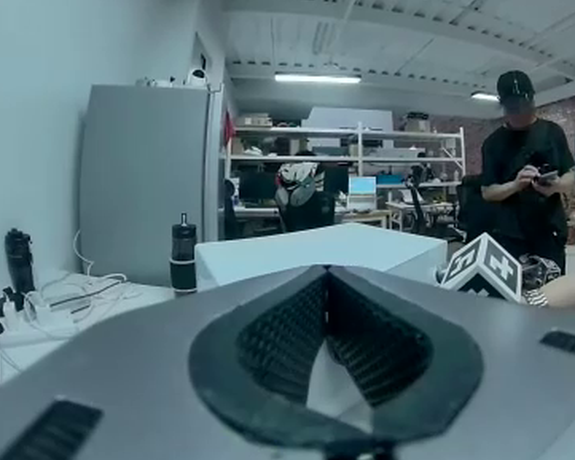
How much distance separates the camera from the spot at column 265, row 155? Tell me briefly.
That's 3.45 m.
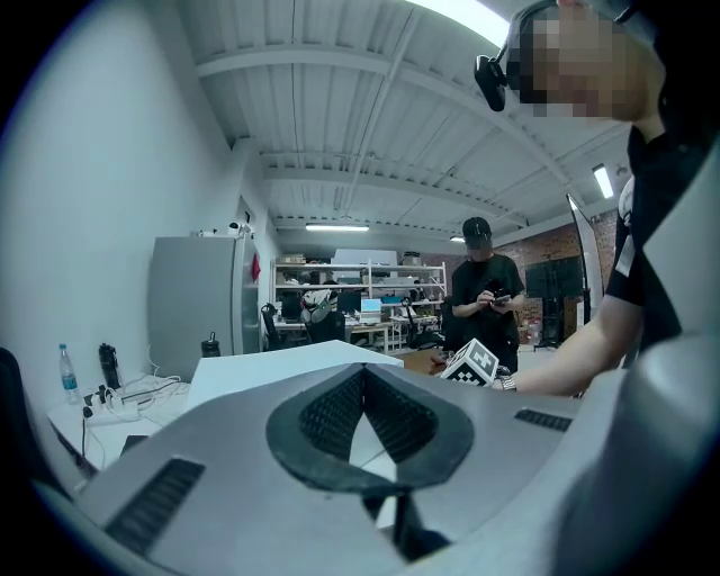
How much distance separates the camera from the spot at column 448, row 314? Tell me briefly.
That's 1.79 m.
